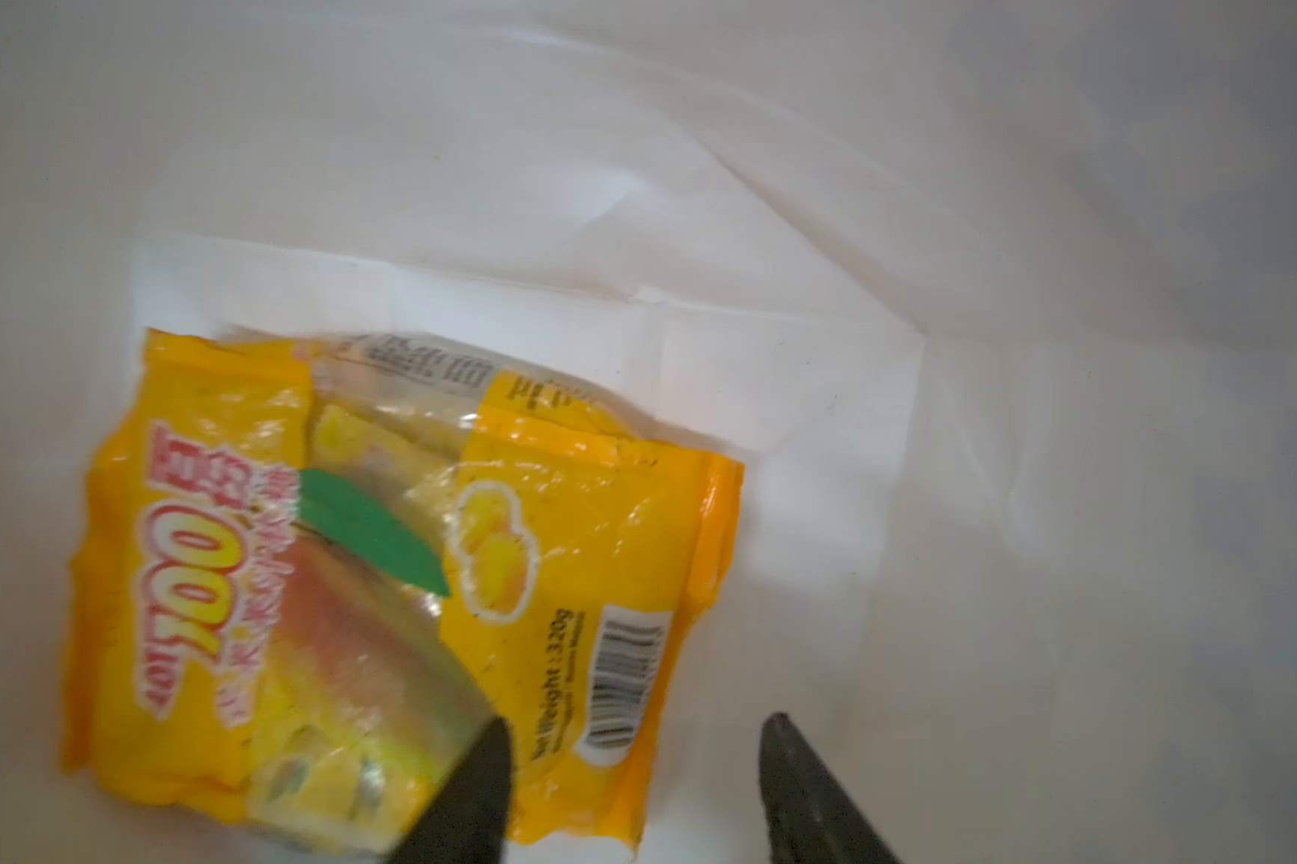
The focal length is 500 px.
The physical width of the yellow-orange plastic packet comes out to 18.1 cm.
In this image, the depth of the yellow-orange plastic packet is roughly 14.5 cm.
